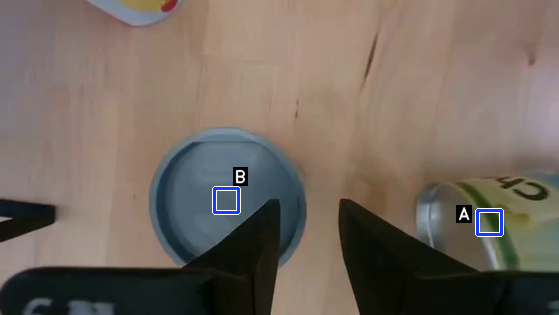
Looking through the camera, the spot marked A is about 0.109 m away.
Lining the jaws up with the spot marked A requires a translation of 0.071 m right and 0.005 m down.
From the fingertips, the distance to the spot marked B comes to 0.069 m.
